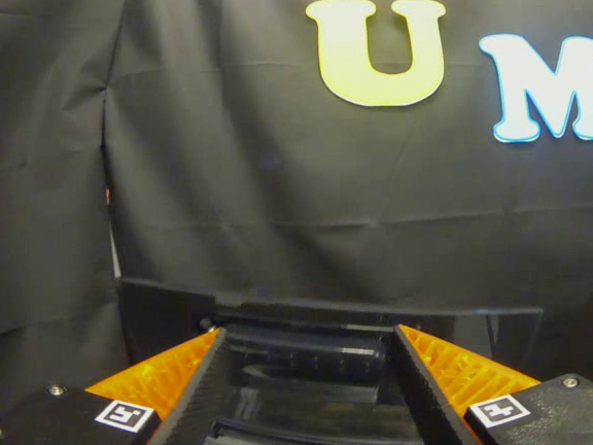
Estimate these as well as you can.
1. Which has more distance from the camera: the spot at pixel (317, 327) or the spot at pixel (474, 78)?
the spot at pixel (474, 78)
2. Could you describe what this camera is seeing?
A gripper with two orange fingers and black-and-white square markers reaches in from the bottom of the view, in front of a glossy black surface. Behind it hangs a wrinkled dark cloth with a yellow letter U and a white, blue-edged letter M near the top.
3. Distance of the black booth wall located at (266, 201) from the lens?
around 0.690 meters
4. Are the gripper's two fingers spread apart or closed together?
Spread apart
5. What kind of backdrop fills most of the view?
Dark, creased fabric
